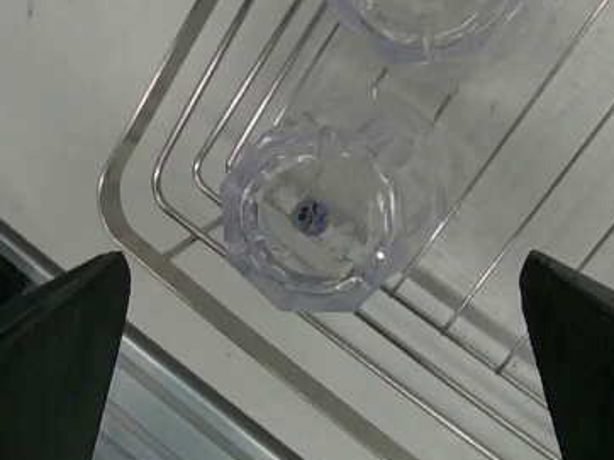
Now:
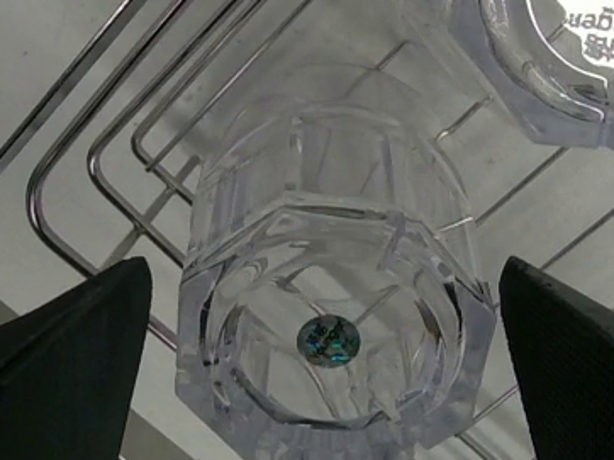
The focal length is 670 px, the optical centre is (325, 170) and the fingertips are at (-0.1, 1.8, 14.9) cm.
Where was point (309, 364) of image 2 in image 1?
[303, 234]
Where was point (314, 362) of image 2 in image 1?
[305, 232]
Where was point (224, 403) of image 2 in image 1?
[255, 264]
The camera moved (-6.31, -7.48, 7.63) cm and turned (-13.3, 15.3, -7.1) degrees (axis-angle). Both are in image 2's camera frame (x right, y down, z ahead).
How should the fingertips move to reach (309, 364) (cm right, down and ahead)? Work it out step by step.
Match in image 1: (303, 234)
Lens distortion: small
Corrected for the turn = (303, 234) rotated by (13.3, -15.3, 7.1) degrees = (119, 61)
Disparity in y = 61 - 364 = -303 px
Pixels from centre = 61 - 170 = -109 px
Depth = (focal length × move down - pixels from centre × move ahead) / disparity = (670 × (-7.48) - (-109) × 7.63) / (-303) = (-5011.6 - (-831.67)) / (-303) = -4179.93 / (-303) = 13.8 cm
Right of the camera = (x - centre x) × depth / focal length = (309 - 325) × 13.8 / 670 = -0.3 cm
Down from the camera = (y - centre y) × depth / focal length = (364 - 170) × 13.8 / 670 = 4.0 cm
Offset = (right, down, depth) - fingertips = (-0.3, 4.0, 13.8) - (-0.1, 1.8, 14.9) = (-0.2, 2.2, -1.1) cm
If I closed now, would that point be between the fingertips? yes
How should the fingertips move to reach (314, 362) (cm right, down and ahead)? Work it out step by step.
Match in image 1: (305, 232)
Lens distortion: small
Corrected for the turn = (305, 232) rotated by (13.3, -15.3, 7.1) degrees = (121, 60)
Disparity in y = 60 - 362 = -302 px
Pixels from centre = 60 - 170 = -110 px
Depth = (focal length × move down - pixels from centre × move ahead) / disparity = (670 × (-7.48) - (-110) × 7.63) / (-302) = (-5011.6 - (-839.3)) / (-302) = -4172.3 / (-302) = 13.8 cm
Right of the camera = (x - centre x) × depth / focal length = (314 - 325) × 13.8 / 670 = -0.2 cm
Down from the camera = (y - centre y) × depth / focal length = (362 - 170) × 13.8 / 670 = 4.0 cm
Offset = (right, down, depth) - fingertips = (-0.2, 4.0, 13.8) - (-0.1, 1.8, 14.9) = (-0.1, 2.2, -1.1) cm
If I closed now, would that point be between the fingertips? yes
